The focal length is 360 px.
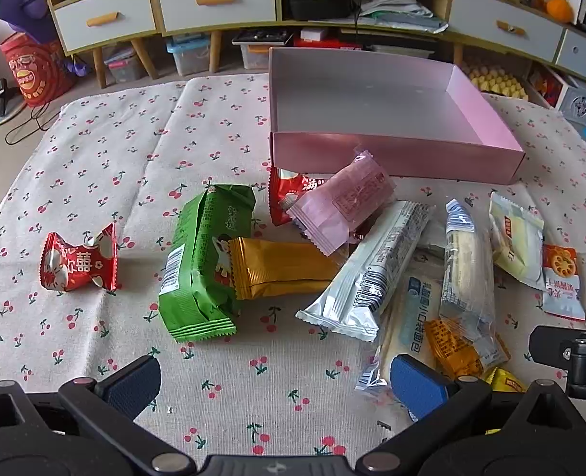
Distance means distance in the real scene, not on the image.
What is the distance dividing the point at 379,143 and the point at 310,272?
0.14 metres

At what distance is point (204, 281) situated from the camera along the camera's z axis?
192 mm

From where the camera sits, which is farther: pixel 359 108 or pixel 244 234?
pixel 359 108

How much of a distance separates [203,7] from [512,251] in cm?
110.5

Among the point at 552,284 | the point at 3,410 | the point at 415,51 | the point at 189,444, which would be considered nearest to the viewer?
the point at 3,410

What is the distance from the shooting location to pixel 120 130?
1.256 feet

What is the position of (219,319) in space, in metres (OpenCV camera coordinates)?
(-0.041, 0.044, 0.191)

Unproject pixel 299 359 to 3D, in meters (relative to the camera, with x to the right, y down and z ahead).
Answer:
(0.005, 0.075, 0.214)

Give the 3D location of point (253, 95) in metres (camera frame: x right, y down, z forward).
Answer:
(-0.047, -0.178, 0.416)

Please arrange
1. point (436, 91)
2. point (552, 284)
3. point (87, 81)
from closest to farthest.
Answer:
point (552, 284) → point (436, 91) → point (87, 81)

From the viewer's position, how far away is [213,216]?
0.22 meters

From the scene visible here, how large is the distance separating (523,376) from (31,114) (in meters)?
1.65

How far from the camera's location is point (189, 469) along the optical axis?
5.4 centimetres

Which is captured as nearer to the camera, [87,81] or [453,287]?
[453,287]

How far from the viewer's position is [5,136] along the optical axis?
104.7 centimetres

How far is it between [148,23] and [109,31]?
14.7cm

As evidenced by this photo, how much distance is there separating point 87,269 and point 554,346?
0.29 meters

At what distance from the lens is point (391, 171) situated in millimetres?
319

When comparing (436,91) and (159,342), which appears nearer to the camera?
(159,342)

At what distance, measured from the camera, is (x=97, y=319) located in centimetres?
22.7

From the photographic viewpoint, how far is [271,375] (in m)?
0.21

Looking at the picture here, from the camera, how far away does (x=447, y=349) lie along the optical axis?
7.66 inches
